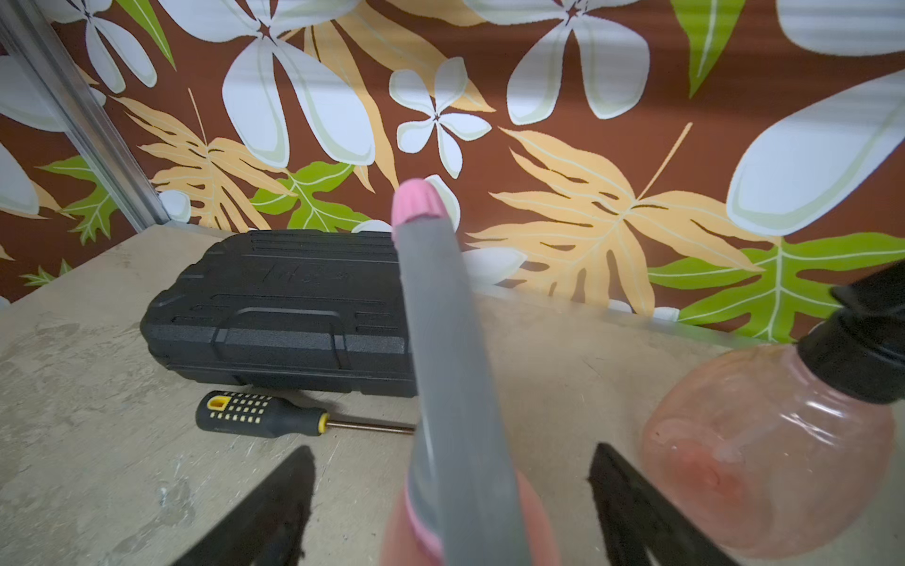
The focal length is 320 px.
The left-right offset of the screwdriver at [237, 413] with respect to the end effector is 0.16 meters to the left.
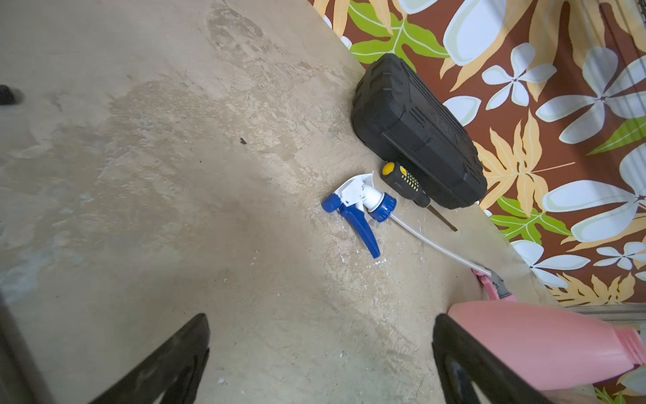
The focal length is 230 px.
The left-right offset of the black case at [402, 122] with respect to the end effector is 0.10 meters to the right.
